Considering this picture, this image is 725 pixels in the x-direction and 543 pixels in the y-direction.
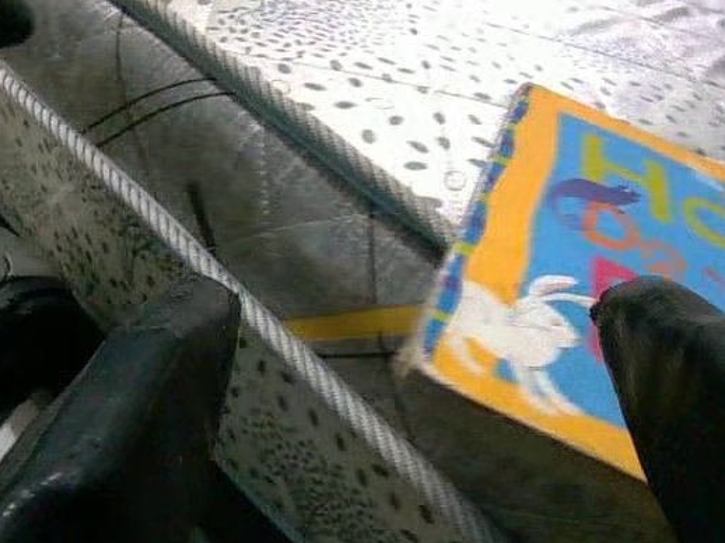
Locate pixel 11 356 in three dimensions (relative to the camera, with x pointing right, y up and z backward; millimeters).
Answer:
(-187, -45, -307)

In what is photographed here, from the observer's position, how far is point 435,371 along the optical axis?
4.98 inches

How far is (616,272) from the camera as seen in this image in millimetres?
170

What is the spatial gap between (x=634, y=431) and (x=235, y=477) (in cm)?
25.5

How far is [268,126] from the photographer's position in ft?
0.696

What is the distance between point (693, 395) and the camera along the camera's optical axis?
0.072 m

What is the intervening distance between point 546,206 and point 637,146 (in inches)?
3.32

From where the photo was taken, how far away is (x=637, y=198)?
0.208 m

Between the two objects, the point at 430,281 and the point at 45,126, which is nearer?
the point at 430,281

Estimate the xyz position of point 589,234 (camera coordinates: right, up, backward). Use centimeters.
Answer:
(7.4, 1.2, -18.2)

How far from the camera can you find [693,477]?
0.238 feet

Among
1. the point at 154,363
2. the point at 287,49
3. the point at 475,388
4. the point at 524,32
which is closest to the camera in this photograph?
the point at 154,363

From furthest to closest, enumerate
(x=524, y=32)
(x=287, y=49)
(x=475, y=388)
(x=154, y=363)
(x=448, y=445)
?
(x=524, y=32), (x=287, y=49), (x=448, y=445), (x=475, y=388), (x=154, y=363)

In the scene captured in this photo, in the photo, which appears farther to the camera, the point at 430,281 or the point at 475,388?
the point at 430,281

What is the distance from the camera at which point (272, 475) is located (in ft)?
0.875

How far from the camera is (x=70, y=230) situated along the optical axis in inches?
12.55

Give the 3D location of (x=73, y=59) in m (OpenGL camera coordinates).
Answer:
(-0.130, 0.095, -0.258)

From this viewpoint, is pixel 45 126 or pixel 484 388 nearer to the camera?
pixel 484 388

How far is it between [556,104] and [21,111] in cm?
26.7

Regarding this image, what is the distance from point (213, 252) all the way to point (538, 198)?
0.126 meters

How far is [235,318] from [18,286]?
0.244 m

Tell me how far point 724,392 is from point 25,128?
334mm

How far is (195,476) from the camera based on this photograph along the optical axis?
0.078 metres
